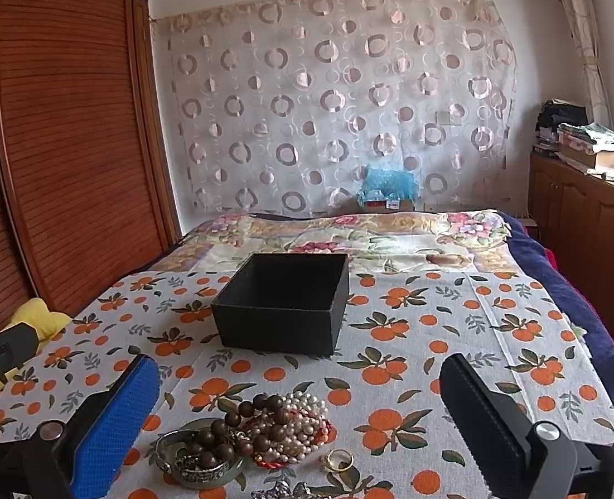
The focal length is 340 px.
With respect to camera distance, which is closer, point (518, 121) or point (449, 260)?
point (449, 260)

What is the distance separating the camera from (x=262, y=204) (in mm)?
2342

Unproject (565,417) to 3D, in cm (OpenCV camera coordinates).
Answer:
(22.7, 14.3, 21.0)

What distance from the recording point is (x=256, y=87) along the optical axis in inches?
79.93

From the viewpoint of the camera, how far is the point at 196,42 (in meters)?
1.950

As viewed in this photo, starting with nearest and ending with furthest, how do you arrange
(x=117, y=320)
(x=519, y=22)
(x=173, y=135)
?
(x=117, y=320)
(x=519, y=22)
(x=173, y=135)

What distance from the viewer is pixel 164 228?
4.860 feet

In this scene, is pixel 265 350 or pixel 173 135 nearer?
pixel 265 350

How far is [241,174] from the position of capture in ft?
7.489

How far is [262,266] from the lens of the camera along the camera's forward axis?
45.0cm

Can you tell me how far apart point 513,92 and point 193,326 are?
2.240 metres

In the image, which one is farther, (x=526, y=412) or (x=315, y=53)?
(x=315, y=53)

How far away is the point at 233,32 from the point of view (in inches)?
74.60

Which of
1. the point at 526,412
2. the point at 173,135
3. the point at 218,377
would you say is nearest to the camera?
the point at 526,412

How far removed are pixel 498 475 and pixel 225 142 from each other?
7.757ft

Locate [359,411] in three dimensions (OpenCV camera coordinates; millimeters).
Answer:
(46, 138, 268)

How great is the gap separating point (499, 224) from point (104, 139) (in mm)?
1605

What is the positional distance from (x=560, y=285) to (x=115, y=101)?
1.693m

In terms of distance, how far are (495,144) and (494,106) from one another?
24.8 cm

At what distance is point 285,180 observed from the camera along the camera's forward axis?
224.9 cm

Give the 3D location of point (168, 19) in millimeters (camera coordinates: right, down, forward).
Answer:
(-971, -1649, 1897)

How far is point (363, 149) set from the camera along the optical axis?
2.110 meters

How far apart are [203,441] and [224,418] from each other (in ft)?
0.090
